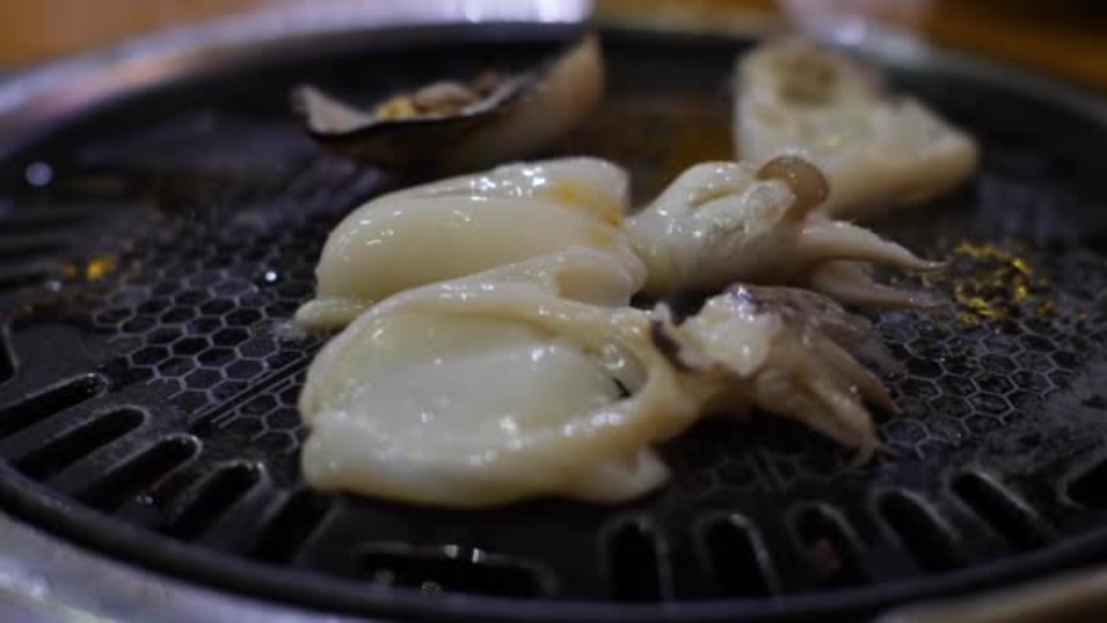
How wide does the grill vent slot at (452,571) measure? 0.9 cm
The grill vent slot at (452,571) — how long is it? 3.7 cm
